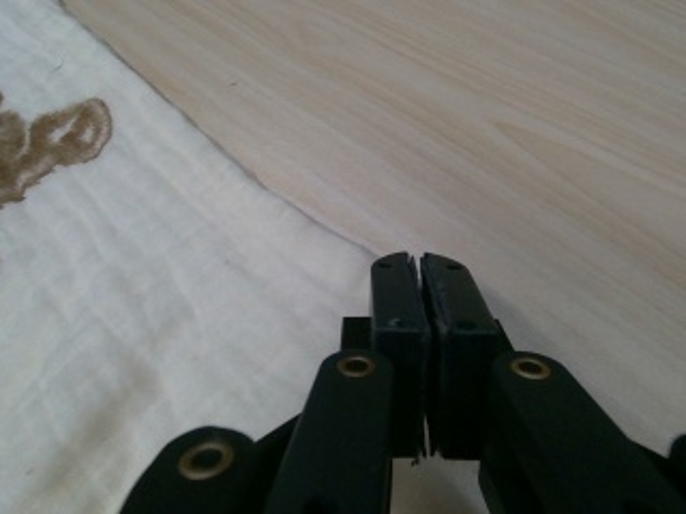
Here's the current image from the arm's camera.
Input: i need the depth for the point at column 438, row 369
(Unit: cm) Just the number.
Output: 7.5
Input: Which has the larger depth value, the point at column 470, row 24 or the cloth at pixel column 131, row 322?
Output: point at column 470, row 24
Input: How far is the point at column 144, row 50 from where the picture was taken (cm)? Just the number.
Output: 17.2
